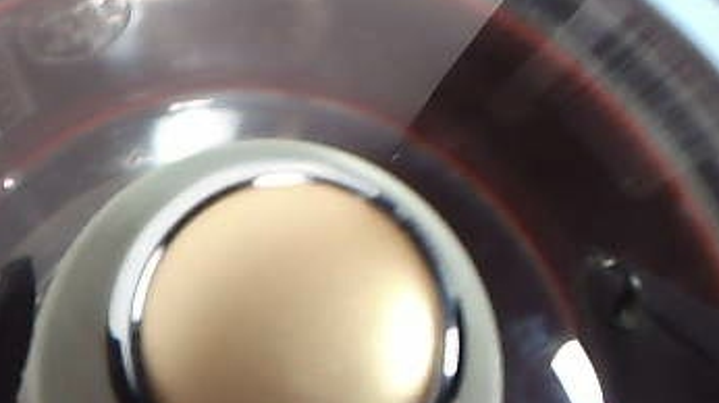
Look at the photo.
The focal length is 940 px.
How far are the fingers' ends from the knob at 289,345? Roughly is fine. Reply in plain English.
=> The distance from the fingertips to the knob at 289,345 is 13 millimeters.
